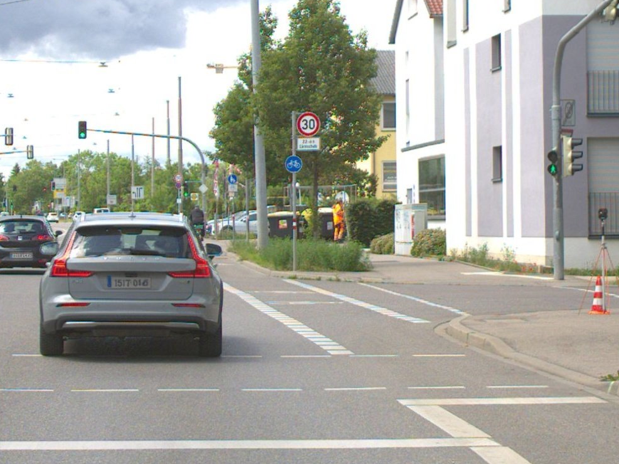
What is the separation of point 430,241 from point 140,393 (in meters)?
49.0

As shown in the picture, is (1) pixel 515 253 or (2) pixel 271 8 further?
(2) pixel 271 8

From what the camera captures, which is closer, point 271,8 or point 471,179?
point 471,179

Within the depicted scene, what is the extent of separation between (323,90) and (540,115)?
6.54 meters

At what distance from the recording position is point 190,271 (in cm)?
2057

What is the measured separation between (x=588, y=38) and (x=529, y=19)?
29.2ft

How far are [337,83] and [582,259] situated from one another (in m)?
10.2

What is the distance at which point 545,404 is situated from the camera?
57.0ft

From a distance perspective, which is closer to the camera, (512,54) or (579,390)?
(579,390)

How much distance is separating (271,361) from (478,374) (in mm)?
2547

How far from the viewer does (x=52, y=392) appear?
725 inches

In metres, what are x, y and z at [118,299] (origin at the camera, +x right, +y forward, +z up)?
(-1.83, 20.55, -0.64)

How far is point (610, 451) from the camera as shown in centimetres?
1403

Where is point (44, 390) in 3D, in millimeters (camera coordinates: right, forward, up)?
(-2294, 18555, -1370)

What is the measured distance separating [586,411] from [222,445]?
3.60 metres

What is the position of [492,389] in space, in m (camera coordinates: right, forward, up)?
(1.59, 18.74, -1.36)

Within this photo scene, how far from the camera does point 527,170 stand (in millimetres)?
54589

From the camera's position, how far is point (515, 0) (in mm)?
55869

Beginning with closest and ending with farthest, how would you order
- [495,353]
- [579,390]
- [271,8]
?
[579,390]
[495,353]
[271,8]

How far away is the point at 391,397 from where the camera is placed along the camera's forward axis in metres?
18.1

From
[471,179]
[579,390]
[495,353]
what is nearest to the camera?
[579,390]

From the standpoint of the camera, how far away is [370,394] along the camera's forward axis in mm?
18287

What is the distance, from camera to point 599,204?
50513 mm
